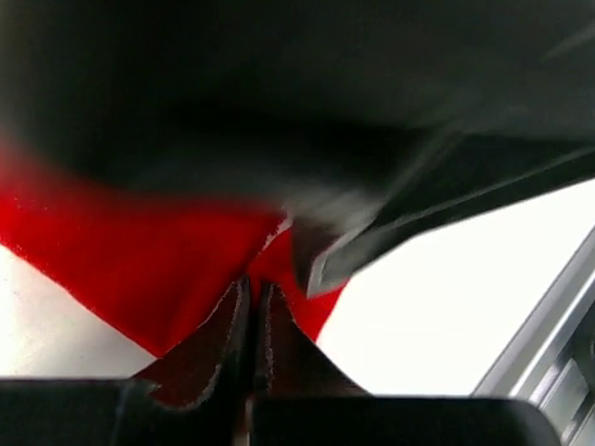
the spot at pixel (171, 367) camera depth = 8.3 centimetres.
the spot at pixel (17, 187) depth (from camera) = 12.7 centimetres.
the spot at pixel (36, 258) distance from lens = 12.8 centimetres.
the spot at pixel (22, 281) or the spot at pixel (387, 390) farther away = The spot at pixel (387, 390).
the spot at pixel (81, 347) camera depth = 13.4 centimetres.
viewer distance to the spot at pixel (16, 418) = 3.1 centimetres.
spatial distance the spot at pixel (387, 390) to the spot at pixel (81, 347) = 11.0 centimetres.
